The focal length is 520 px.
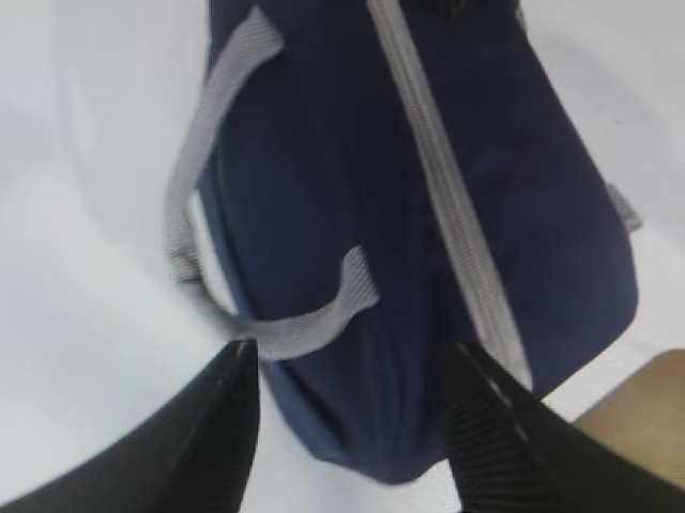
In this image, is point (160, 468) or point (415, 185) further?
point (415, 185)

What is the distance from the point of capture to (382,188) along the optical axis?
0.654 ft

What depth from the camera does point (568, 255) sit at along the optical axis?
8.28 inches

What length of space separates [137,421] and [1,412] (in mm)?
86

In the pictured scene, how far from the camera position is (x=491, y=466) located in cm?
8.8

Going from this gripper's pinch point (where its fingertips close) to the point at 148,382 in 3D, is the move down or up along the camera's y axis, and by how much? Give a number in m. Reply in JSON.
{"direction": "down", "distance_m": 0.065}

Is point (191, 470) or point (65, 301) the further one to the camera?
point (65, 301)

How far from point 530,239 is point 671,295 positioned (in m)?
0.30

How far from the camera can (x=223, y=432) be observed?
3.52 inches

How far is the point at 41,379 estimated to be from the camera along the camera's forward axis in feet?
1.15

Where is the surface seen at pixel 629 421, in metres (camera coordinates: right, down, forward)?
(0.221, 0.140, 0.408)

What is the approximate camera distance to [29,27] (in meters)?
0.40

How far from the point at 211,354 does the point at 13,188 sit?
0.18 metres

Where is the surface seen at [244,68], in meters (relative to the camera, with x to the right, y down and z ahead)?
(-0.040, -0.070, 0.217)

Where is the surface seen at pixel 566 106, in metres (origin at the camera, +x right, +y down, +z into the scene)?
(0.189, -0.113, 0.447)

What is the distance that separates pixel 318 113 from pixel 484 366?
0.13 meters

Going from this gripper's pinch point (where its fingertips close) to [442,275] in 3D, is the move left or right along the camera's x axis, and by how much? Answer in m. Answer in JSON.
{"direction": "right", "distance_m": 0.035}

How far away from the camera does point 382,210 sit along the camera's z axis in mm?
199

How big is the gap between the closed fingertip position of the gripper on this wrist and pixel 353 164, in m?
0.10

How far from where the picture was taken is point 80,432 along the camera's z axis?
348 mm

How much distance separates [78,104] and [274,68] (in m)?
0.25

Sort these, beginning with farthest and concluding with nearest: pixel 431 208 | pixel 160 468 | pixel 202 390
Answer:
pixel 431 208 → pixel 202 390 → pixel 160 468

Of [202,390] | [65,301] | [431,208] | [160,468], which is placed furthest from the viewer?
[65,301]

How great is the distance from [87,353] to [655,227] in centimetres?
44.6

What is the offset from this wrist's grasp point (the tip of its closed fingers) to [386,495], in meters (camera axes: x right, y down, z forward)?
(0.028, 0.146, 0.248)

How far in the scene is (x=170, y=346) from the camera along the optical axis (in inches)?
14.38

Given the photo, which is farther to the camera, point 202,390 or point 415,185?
point 415,185
